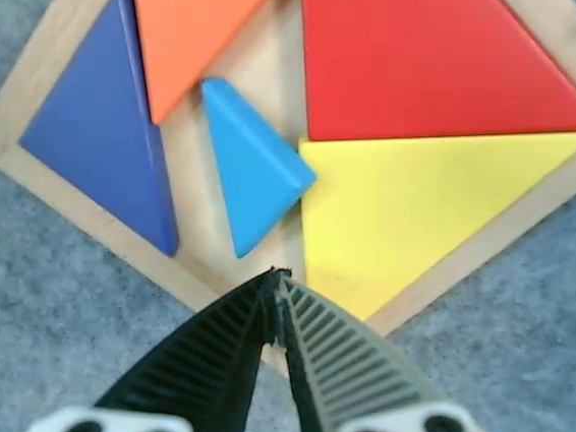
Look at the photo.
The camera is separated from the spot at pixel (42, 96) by 11.3 cm.
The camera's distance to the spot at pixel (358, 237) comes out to 12.2 cm.
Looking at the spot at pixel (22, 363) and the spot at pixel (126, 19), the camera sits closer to the spot at pixel (126, 19).
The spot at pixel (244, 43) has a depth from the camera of 11.0 cm.
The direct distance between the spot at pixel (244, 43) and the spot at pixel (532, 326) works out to 11.7 cm.
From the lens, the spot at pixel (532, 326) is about 14.1 cm away.
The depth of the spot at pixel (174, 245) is 13.0 cm.
